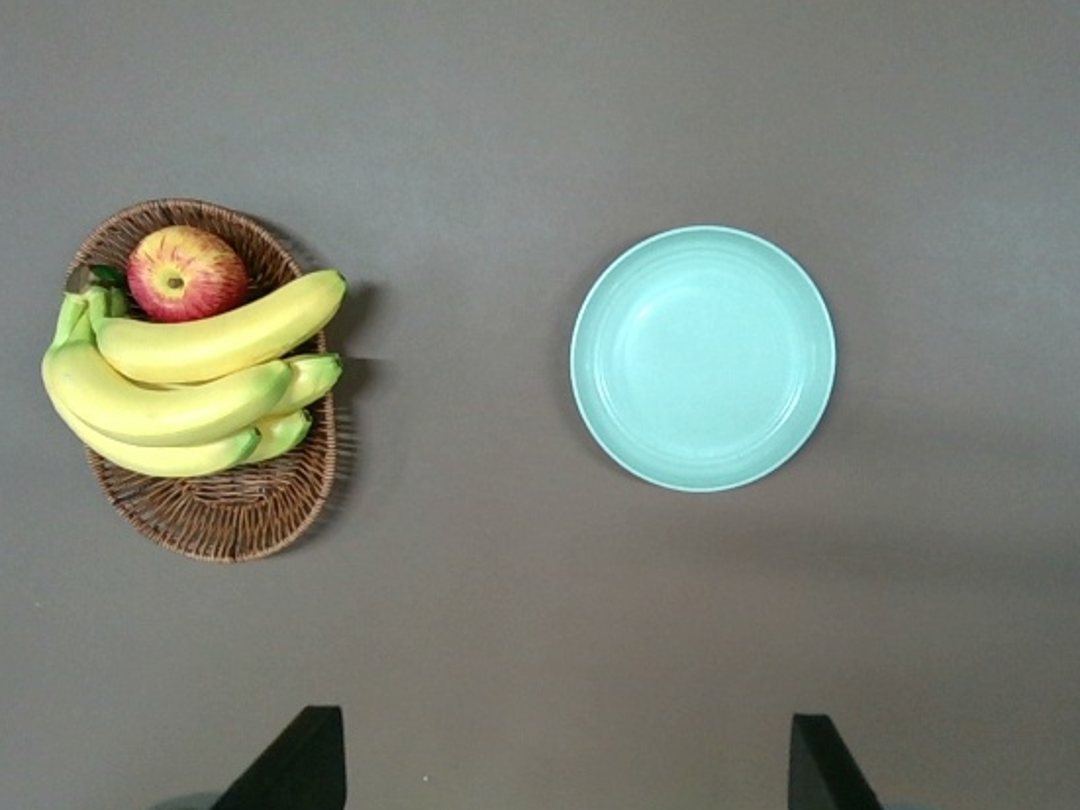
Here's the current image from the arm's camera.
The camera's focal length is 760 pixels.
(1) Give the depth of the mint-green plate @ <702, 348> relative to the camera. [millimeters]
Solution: about 593 mm
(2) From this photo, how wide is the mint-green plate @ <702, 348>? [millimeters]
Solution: about 201 mm
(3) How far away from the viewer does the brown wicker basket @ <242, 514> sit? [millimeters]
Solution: about 628 mm
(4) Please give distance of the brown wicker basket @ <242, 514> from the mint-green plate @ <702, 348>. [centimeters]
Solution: about 40.2 cm
